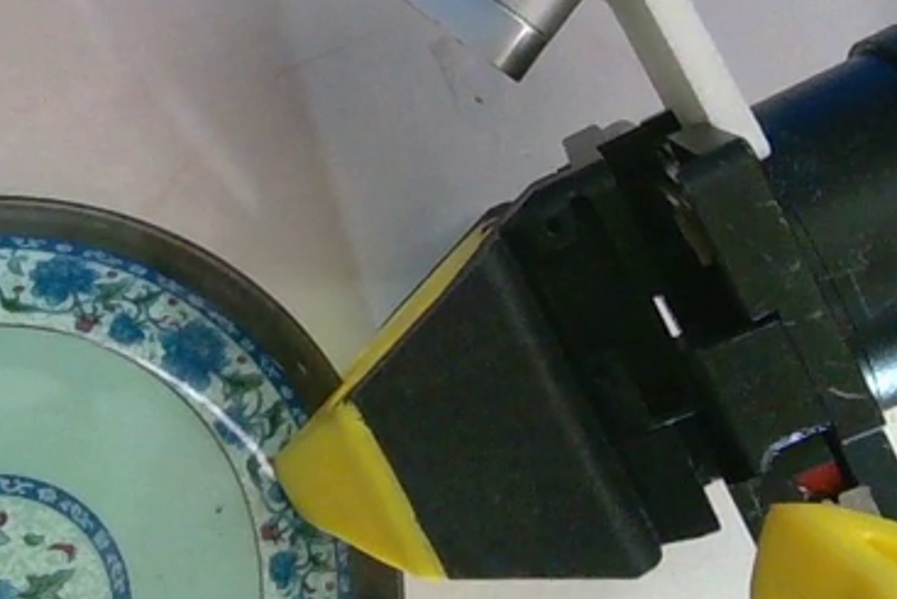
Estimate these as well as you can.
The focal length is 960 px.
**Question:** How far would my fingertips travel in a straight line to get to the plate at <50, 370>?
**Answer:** ~9.5 cm.

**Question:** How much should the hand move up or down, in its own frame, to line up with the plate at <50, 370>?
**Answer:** 2.9 cm down.

